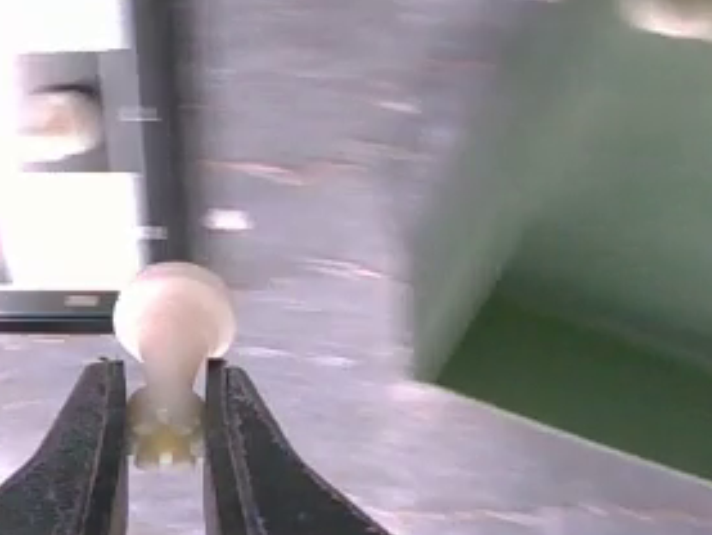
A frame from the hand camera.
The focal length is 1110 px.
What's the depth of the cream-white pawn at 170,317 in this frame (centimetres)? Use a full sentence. The cream-white pawn at 170,317 appears at a camera distance of 15.0 cm.
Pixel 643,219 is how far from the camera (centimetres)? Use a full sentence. The range from the camera to pixel 643,219 is 29.5 cm.
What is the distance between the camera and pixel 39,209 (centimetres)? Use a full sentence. The depth of pixel 39,209 is 27.8 cm.
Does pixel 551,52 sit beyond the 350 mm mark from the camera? No
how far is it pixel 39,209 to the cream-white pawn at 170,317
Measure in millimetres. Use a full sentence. The real-world distance between pixel 39,209 and the cream-white pawn at 170,317 is approximately 141 mm.
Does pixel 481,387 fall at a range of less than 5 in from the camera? No
